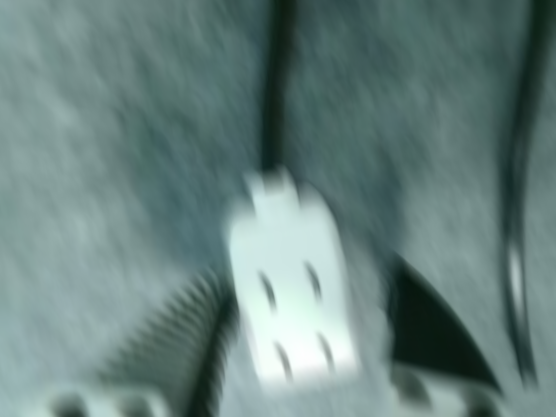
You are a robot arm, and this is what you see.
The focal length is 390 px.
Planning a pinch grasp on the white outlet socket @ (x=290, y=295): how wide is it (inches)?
Roughly 1.2 in.
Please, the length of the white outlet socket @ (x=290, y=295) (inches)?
Roughly 2.2 in.
